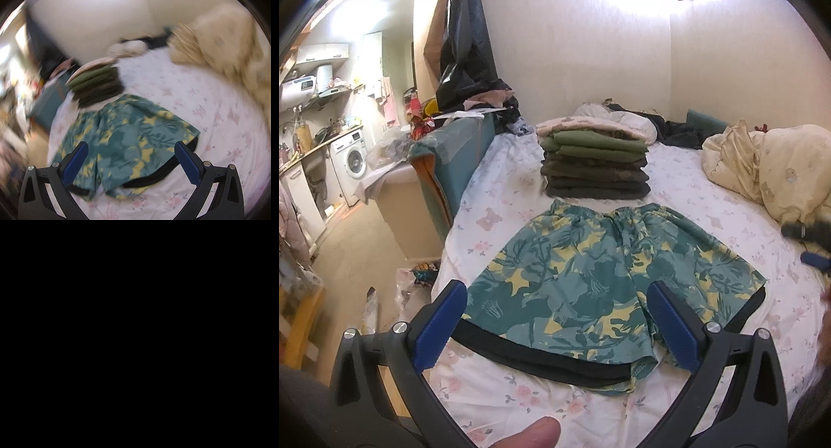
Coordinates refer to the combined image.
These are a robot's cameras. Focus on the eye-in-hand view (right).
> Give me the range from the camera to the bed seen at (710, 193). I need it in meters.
The depth is 0.619 meters.
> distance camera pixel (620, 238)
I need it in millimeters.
About 432 millimeters.
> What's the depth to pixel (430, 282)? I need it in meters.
0.700 meters.
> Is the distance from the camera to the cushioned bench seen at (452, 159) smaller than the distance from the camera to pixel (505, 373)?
no
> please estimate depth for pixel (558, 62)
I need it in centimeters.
Approximately 120.9 centimeters.
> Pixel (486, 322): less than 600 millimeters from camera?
yes
